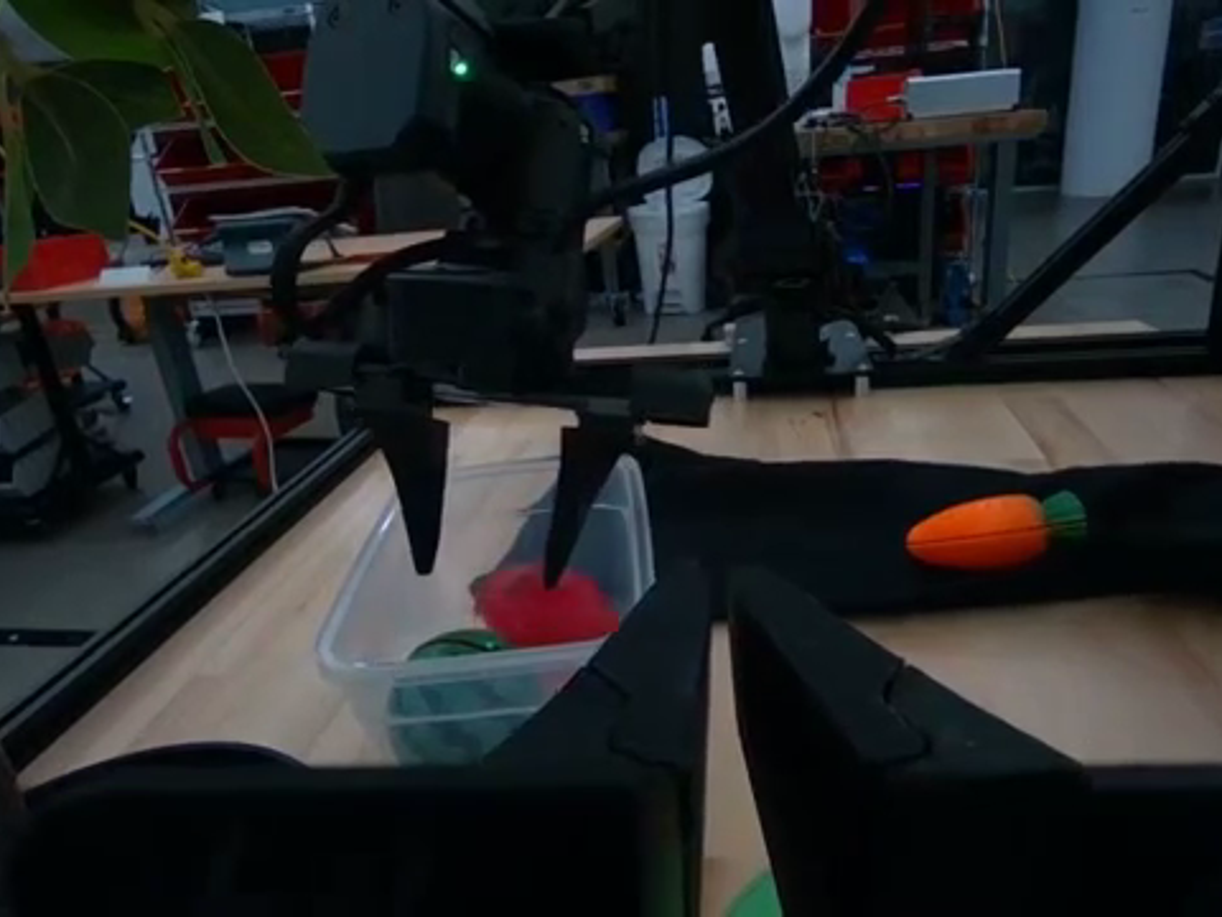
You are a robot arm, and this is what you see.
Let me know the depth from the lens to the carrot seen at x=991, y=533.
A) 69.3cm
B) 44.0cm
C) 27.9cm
B) 44.0cm

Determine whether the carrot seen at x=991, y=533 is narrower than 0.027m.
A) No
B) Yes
A) No

